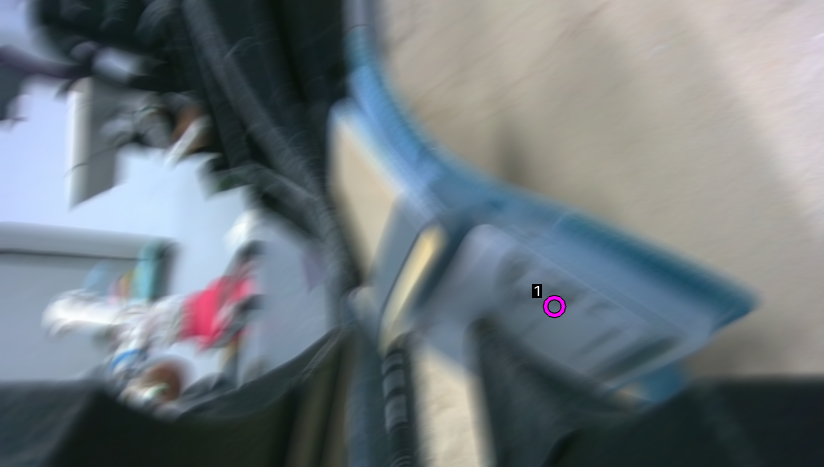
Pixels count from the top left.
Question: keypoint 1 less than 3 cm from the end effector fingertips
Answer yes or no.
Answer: No.

